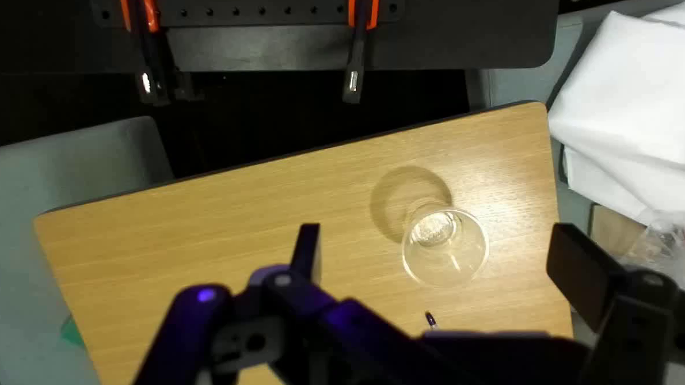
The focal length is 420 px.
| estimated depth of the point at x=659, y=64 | 68.7 cm. |
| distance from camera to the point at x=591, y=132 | 72.8 cm. |
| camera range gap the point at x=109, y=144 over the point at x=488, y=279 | 23.8 cm. |
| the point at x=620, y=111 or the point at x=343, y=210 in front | The point at x=343, y=210. |
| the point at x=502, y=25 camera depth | 45.5 cm. |
